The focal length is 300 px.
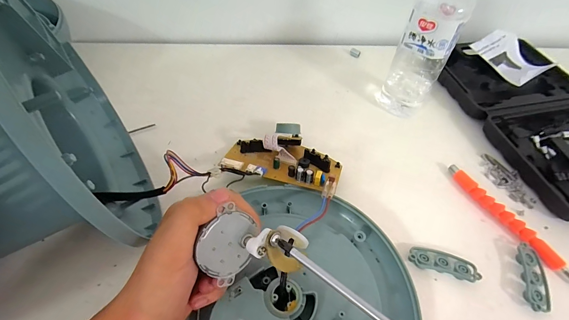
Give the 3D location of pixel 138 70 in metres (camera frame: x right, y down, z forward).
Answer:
(-0.243, -0.149, 0.499)

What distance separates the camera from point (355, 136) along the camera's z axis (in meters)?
0.442

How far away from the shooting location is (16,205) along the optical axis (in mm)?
236

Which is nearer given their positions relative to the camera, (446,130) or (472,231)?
(472,231)

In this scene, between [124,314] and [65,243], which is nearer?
[124,314]

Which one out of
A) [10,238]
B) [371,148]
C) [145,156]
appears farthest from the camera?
[371,148]

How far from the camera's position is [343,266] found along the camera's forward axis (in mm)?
300

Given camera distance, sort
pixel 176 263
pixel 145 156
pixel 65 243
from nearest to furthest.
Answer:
pixel 176 263, pixel 65 243, pixel 145 156

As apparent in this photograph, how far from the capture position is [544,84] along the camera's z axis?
505 mm

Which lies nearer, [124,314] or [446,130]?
[124,314]

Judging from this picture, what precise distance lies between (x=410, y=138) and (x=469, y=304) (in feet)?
0.743

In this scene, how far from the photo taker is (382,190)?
1.244 ft

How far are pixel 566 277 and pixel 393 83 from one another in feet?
1.026

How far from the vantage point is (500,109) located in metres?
0.437

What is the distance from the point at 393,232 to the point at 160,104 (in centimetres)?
36.3

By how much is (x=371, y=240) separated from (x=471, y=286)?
11.1 cm

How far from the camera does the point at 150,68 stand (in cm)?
50.5

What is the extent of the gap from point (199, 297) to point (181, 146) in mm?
225

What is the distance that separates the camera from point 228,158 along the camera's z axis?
37.4 cm

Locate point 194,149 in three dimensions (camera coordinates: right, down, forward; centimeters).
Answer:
(-12.1, -1.4, 40.6)

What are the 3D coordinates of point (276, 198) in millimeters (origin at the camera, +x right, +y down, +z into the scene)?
(-10, 45, 351)

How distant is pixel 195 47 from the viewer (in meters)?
0.544

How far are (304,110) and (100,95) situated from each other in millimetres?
273
